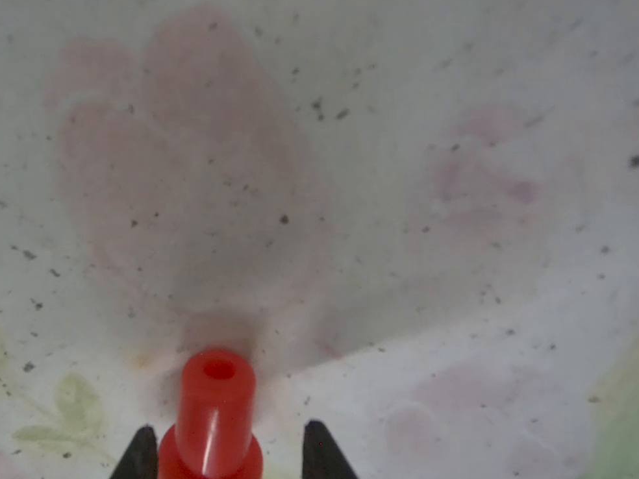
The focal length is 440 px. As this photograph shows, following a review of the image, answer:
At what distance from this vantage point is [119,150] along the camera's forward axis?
80mm

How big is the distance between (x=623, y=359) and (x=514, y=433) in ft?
0.101

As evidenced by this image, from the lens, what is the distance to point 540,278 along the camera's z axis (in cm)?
10.5

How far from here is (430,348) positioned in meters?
0.114

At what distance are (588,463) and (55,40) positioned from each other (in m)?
0.161

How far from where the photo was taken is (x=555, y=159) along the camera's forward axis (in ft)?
0.298

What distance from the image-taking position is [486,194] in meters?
0.093

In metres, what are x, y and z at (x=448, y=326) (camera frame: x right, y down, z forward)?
(0.028, 0.018, 0.110)

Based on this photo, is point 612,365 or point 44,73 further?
point 612,365

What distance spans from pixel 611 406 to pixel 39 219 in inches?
5.60

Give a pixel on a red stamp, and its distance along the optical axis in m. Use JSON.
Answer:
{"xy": [212, 445], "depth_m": 0.096}

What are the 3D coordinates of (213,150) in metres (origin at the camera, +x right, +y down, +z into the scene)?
(-0.021, -0.016, 0.082)

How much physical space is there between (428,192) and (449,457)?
0.256 feet

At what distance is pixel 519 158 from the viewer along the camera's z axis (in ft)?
0.295

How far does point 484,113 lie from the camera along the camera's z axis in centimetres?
8.5

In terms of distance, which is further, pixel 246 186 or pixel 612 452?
pixel 612 452

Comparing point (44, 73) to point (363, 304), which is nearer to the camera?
point (44, 73)

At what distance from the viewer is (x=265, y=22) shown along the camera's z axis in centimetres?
7.2
